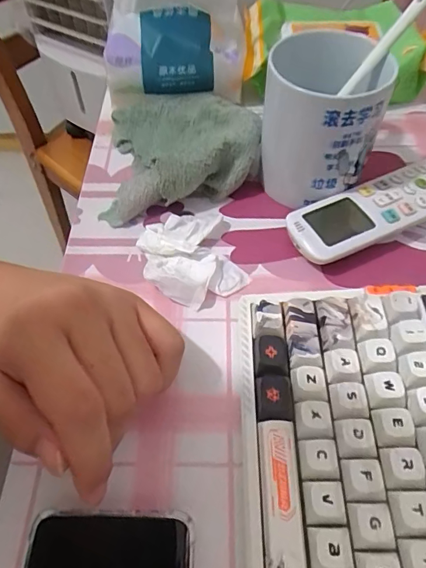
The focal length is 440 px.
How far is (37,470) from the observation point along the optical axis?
0.233 meters

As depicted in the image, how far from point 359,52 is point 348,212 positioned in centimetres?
10.4

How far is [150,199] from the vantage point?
328 millimetres

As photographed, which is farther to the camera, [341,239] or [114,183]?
[114,183]

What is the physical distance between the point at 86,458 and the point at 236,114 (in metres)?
0.267

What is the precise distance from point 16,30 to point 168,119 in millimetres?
537

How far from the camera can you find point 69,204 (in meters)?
1.090

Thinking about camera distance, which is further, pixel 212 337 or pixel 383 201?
pixel 383 201

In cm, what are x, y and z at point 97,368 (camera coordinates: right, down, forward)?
(-5.1, 3.8, 19.6)

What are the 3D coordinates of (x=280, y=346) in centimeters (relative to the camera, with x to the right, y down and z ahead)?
(3.8, 3.5, 24.6)

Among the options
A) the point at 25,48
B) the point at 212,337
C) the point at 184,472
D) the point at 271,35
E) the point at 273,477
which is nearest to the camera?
the point at 273,477

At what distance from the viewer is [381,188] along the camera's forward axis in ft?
1.063

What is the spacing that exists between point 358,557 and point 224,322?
5.67 inches

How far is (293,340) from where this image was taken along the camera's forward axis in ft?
0.802

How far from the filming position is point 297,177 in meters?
0.363

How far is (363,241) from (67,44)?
0.610 meters

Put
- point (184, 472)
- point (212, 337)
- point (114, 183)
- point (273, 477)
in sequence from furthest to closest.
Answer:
1. point (114, 183)
2. point (212, 337)
3. point (184, 472)
4. point (273, 477)

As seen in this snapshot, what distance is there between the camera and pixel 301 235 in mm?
302

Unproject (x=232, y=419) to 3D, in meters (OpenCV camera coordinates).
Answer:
(0.011, 0.076, 0.249)

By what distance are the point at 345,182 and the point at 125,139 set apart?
0.187 meters

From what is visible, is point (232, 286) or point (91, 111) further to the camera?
point (91, 111)

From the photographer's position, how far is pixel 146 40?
1.217 feet

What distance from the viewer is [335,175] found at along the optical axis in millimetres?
311
